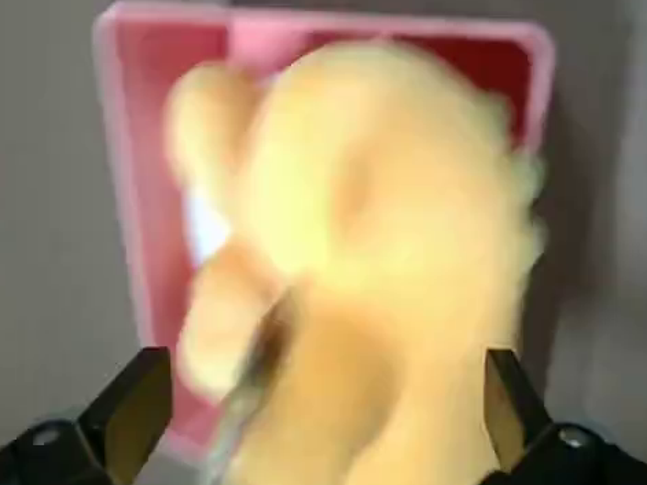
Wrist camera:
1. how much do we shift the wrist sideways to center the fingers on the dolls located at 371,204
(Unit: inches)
Close to 0.5 inches right.
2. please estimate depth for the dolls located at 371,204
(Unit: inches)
The dolls located at 371,204 sits about 8.3 inches away.
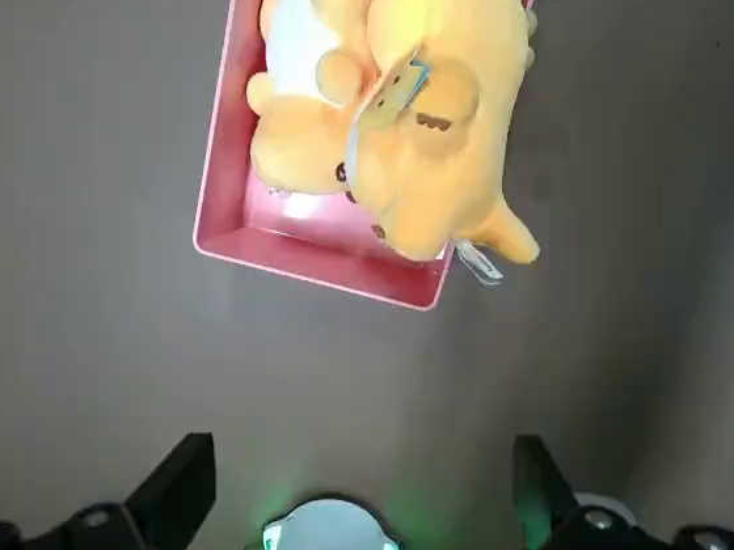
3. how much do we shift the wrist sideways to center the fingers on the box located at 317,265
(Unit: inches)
Close to 3.0 inches left.
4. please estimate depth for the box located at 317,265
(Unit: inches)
The box located at 317,265 sits about 20.8 inches away.
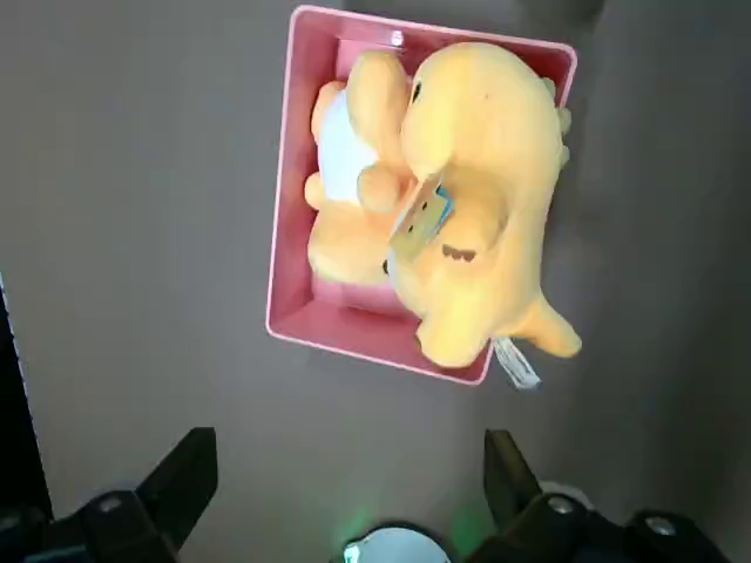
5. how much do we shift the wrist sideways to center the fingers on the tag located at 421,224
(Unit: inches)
Close to 1.4 inches right.
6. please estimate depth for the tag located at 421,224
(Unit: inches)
The tag located at 421,224 sits about 12.5 inches away.
